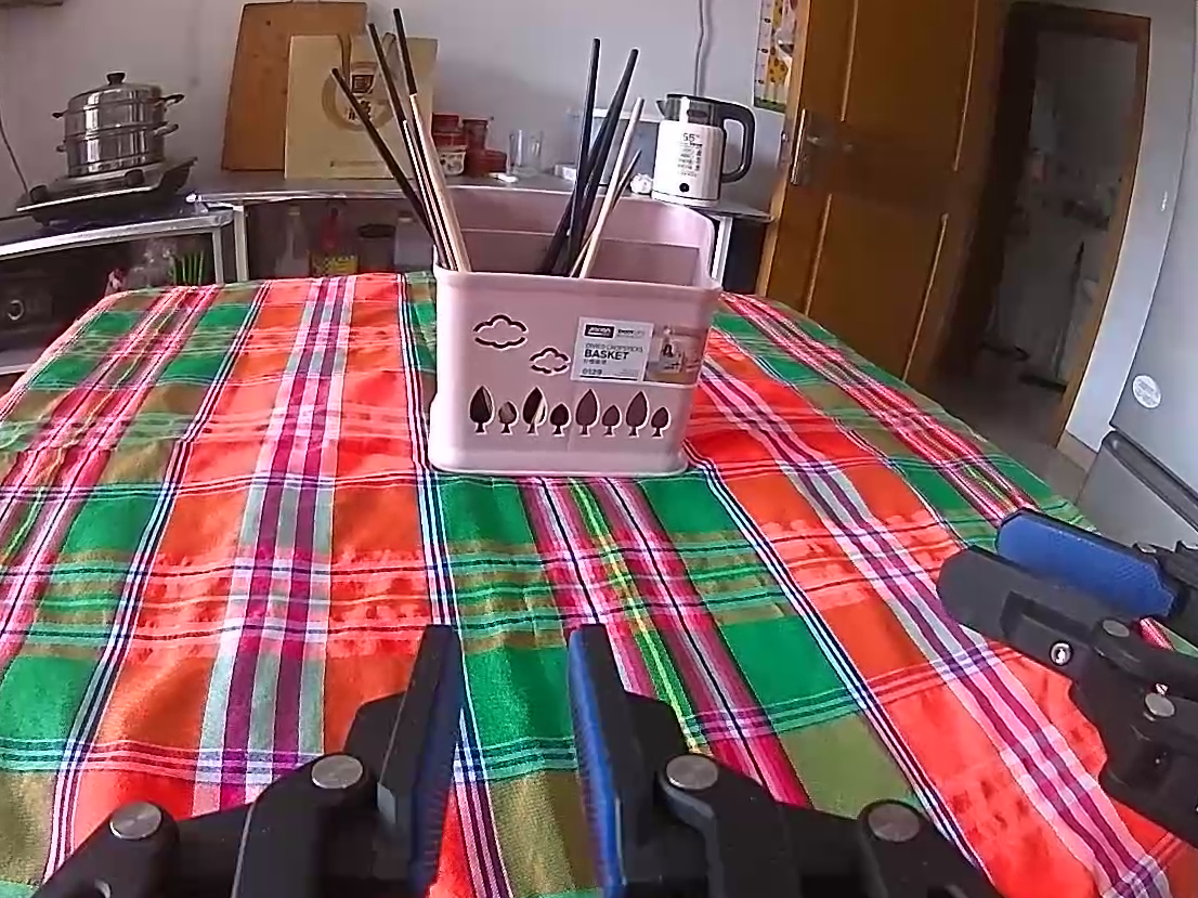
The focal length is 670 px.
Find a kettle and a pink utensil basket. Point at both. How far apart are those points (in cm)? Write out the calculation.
Kettle: at (693, 171), depth ≈ 124.4 cm
Pink utensil basket: at (561, 376), depth ≈ 34.0 cm
Offset in the image plane ≈ 66.2 cm
Depth offset = 124.4 - 34.0 = 90.4 cm
Straight-line distance = sqrt(offset in the image plane^2 + depth offset^2) = sqrt(66.2^2 + 90.4^2) = 112.0 cm
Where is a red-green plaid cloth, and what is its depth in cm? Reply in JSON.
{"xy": [200, 537], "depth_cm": 28.6}
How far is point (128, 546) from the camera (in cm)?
27.0
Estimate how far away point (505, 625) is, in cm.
26.0
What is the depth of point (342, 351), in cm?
48.5
